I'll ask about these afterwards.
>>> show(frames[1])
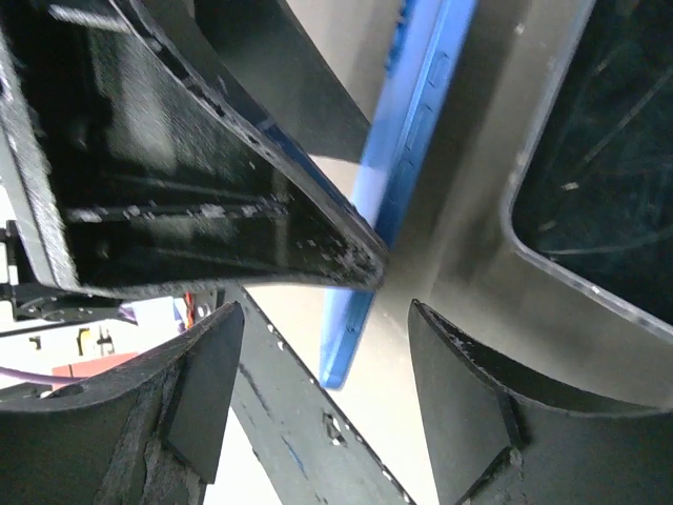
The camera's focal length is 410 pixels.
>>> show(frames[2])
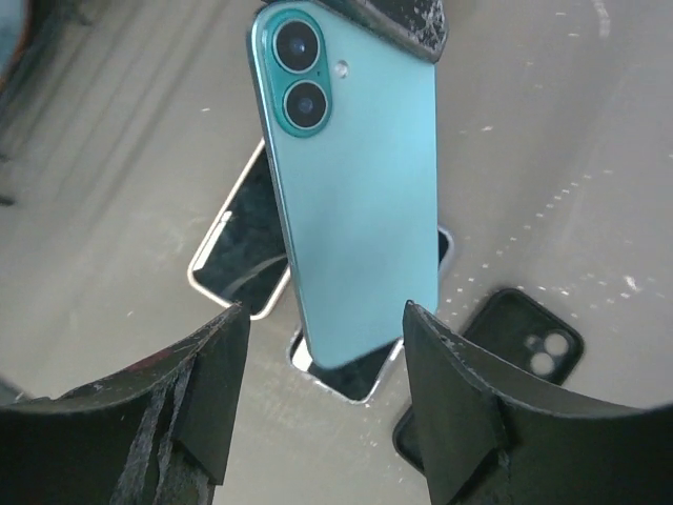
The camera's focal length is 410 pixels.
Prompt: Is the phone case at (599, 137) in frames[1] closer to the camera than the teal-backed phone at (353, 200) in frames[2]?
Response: yep

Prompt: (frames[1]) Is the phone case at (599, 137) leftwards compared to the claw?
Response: nope

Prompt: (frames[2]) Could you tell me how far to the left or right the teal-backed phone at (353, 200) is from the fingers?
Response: 10 mm right

